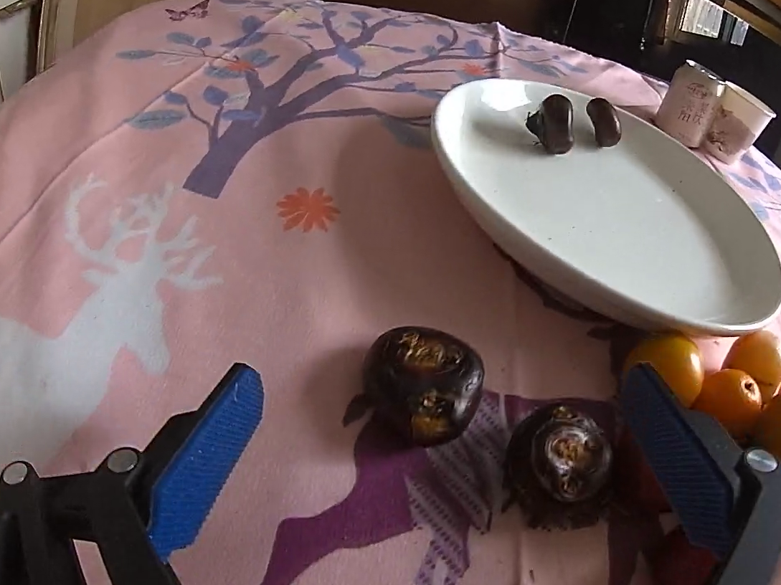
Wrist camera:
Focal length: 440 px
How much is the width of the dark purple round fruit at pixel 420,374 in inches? 1.7
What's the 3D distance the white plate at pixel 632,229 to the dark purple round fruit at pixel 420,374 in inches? 7.5
